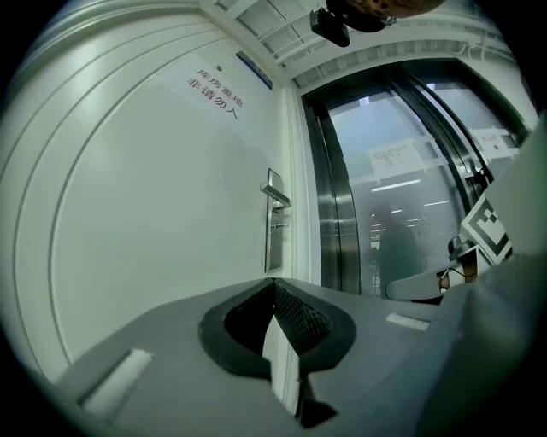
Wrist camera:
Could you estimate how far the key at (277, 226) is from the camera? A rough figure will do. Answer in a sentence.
The key at (277, 226) is at a depth of 39 centimetres.
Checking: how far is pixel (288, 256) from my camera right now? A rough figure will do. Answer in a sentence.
From the viewpoint of this photo, pixel (288, 256) is 40 centimetres away.
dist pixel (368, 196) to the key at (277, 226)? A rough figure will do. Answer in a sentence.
Measured in 3D, the distance from pixel (368, 196) to the key at (277, 226) is 59 centimetres.
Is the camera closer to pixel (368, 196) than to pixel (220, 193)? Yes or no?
No.
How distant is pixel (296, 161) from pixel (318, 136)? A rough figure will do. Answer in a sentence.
Pixel (296, 161) lies at a distance from pixel (318, 136) of about 48 centimetres.
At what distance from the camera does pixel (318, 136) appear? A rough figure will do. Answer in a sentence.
Pixel (318, 136) appears at a camera distance of 79 centimetres.
